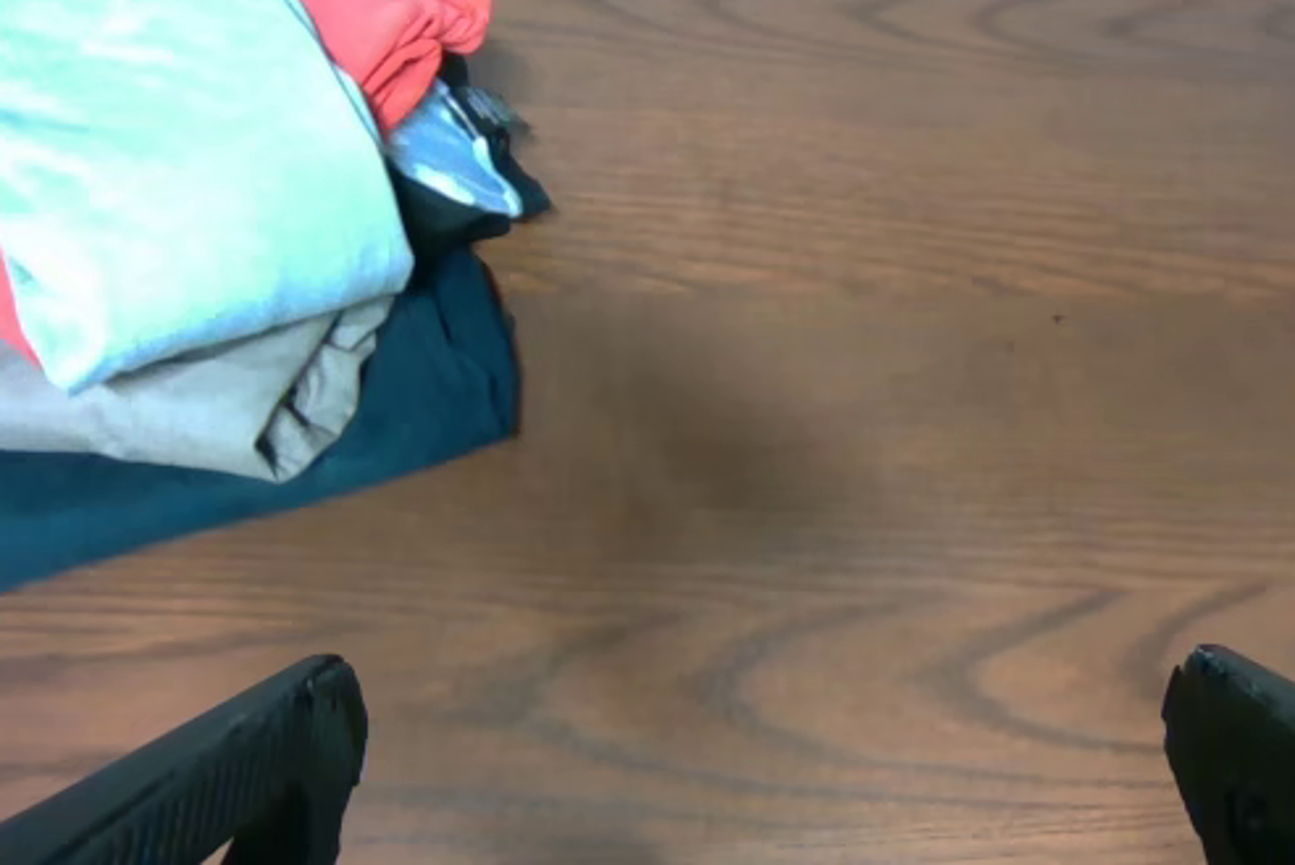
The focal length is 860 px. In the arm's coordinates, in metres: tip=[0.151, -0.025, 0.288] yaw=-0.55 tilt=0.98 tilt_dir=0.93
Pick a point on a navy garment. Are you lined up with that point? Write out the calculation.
Navy garment: at (30, 514)
Going straight down, the gripper lands at: (670, 824)
Offset right in the image ≈ -0.271 m
Offset up in the image ≈ 0.109 m
Image right, in the arm's axes = (cos(yaw), sin(yaw)) = (cos(-0.55), sin(-0.55)) = (0.853, -0.523)
Image up, in the arm's axes = (-sin(yaw), cos(yaw)) = (0.523, 0.853)
Move = offset right × image right + offset up × image up = -0.271 × (0.853, -0.523) + 0.109 × (0.523, 0.853) = (-0.174, 0.235) m
New position = tip + move = (0.151, -0.025) + (-0.174, 0.235) = (-0.023, 0.210) m
Length of the move = √((-0.174)² + 0.235²) = 0.292 m
Lined up (within 0.02 m)? 0.292 ≥ 0.02, so no
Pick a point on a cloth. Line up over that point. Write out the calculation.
Cloth: at (158, 151)
Going straight down, the gripper lands at: (670, 824)
Offset right in the image ≈ -0.210 m
Offset up in the image ≈ 0.218 m
Image right, in the arm's axes = (cos(yaw), sin(yaw)) = (cos(-0.55), sin(-0.55)) = (0.853, -0.523)
Image up, in the arm's axes = (-sin(yaw), cos(yaw)) = (0.523, 0.853)
Move = offset right × image right + offset up × image up = -0.210 × (0.853, -0.523) + 0.218 × (0.523, 0.853) = (-0.065, 0.296) m
New position = tip + move = (0.151, -0.025) + (-0.065, 0.296) = (0.086, 0.271) m
Length of the move = √((-0.065)² + 0.296²) = 0.303 m
Already lined up (within 0.02 m)? 0.303 ≥ 0.02, so no
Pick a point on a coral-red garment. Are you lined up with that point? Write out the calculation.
Coral-red garment: at (397, 1)
Going straight down, the gripper lands at: (670, 824)
Offset right in the image ≈ -0.153 m
Offset up in the image ≈ 0.341 m
Image right, in the arm's axes = (cos(yaw), sin(yaw)) = (cos(-0.55), sin(-0.55)) = (0.853, -0.523)
Image up, in the arm's axes = (-sin(yaw), cos(yaw)) = (0.523, 0.853)
Move = offset right × image right + offset up × image up = -0.153 × (0.853, -0.523) + 0.341 × (0.523, 0.853) = (0.048, 0.371) m
New position = tip + move = (0.151, -0.025) + (0.048, 0.371) = (0.199, 0.346) m
Length of the move = √(0.048² + 0.371²) = 0.374 m
Lined up (within 0.02 m)? 0.374 ≥ 0.02, so no
